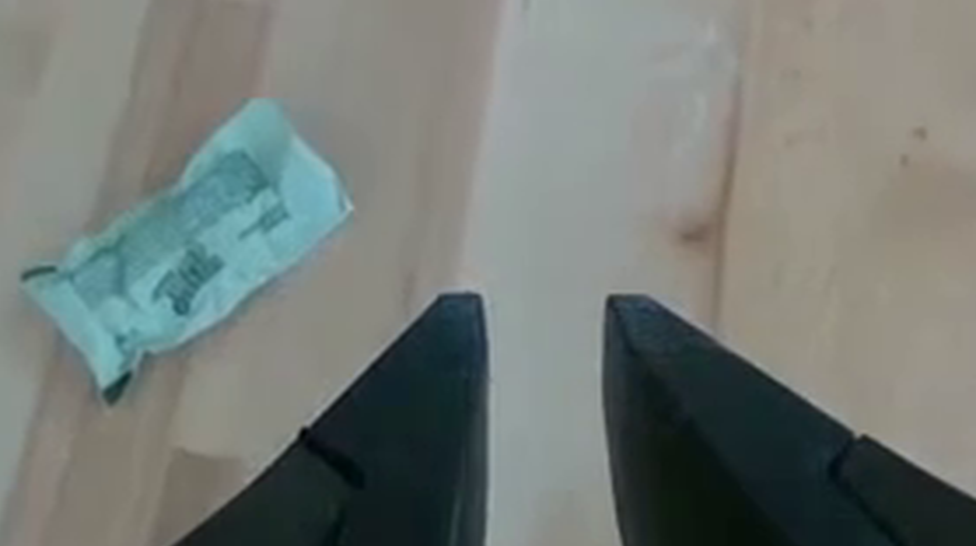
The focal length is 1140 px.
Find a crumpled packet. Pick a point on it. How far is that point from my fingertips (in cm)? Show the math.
Where the fingertips would meet: at (569, 356), depth ≈ 10.9 cm
Crumpled packet: at (187, 250), depth ≈ 19.8 cm
Forward = object depth − fingertip depth = 19.8 − 10.9 = 8.9 cm
Right of the fingertips ≈ -5.8 cm
Down from the fingertips ≈ -0.3 cm
Total distance = √(forward² + right² + down²) = √(8.9² + (-5.8)² + (-0.3)²) = 10.6 cm
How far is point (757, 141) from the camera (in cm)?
20.2
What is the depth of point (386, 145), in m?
0.209
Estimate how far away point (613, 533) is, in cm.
18.0
